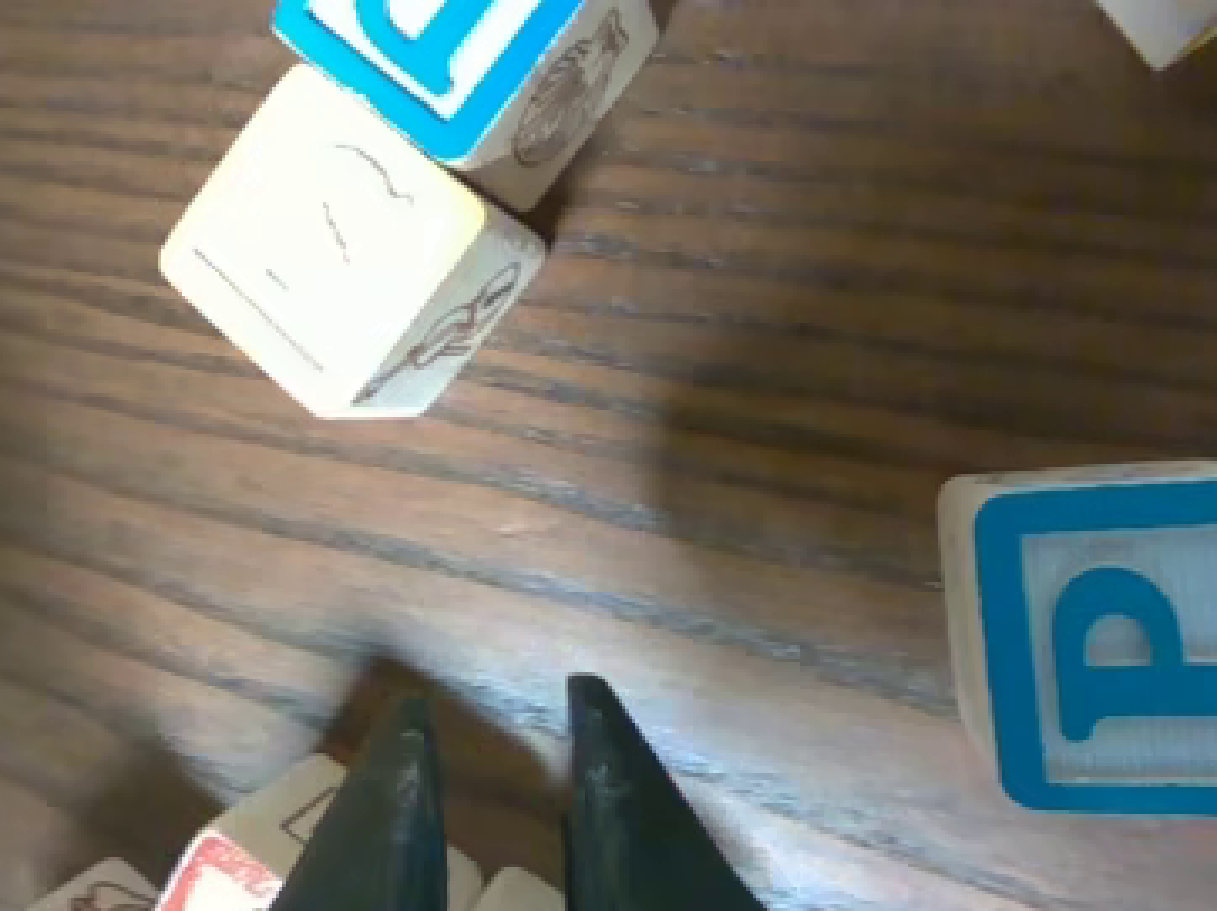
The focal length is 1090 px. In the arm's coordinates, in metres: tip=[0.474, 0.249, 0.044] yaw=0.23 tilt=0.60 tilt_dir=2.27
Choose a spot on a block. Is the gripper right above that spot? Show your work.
Block: pixel (465, 5)
Spot straight below the gripper: (577, 690)
Error right in the image ≈ -0.005 m
Error up in the image ≈ 0.078 m
Image right, in the arm's axes = (cos(yaw), sin(yaw)) = (cos(0.23), sin(0.23)) = (0.974, 0.228)
Image up, in the arm's axes = (-sin(yaw), cos(yaw)) = (-0.228, 0.974)
Move = error right × image right + error up × image up = -0.005 × (0.974, 0.228) + 0.078 × (-0.228, 0.974) = (-0.023, 0.075) m
Target = tip + move = (0.474, 0.249) + (-0.023, 0.075) = (0.451, 0.324) m
Distance to move = √((-0.023)² + 0.075²) = 0.078 m
Lined up (within 0.02 m)? 0.078 ≥ 0.02, so no
